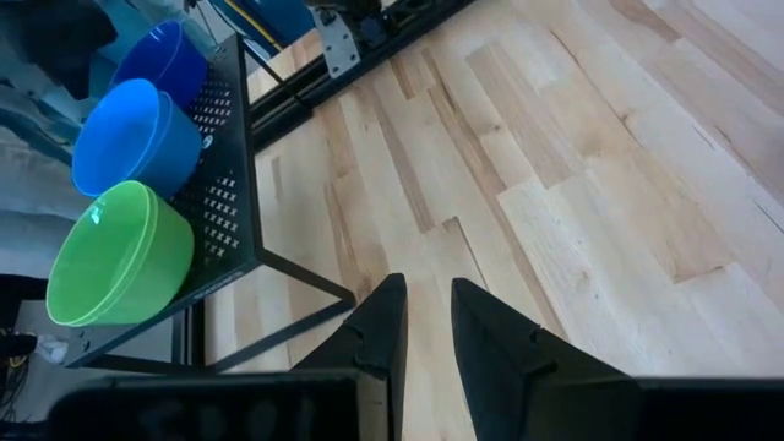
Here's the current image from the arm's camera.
Sideways distance, fingertips to the rack at [226, 184]?
left: 16.2 centimeters
